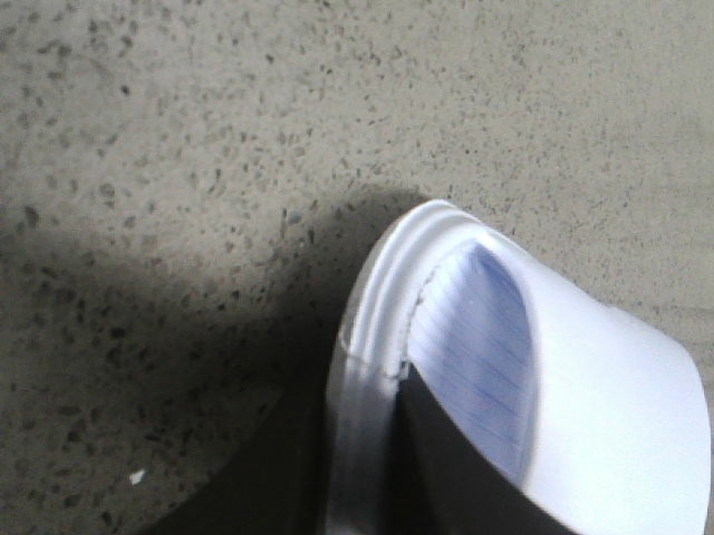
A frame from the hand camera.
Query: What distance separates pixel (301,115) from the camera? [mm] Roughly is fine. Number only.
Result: 134
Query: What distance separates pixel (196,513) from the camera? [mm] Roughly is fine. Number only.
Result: 63
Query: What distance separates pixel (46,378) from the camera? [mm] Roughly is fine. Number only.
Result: 96
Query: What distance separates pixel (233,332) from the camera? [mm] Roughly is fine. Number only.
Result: 122
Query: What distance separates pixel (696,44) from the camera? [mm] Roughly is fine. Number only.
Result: 357
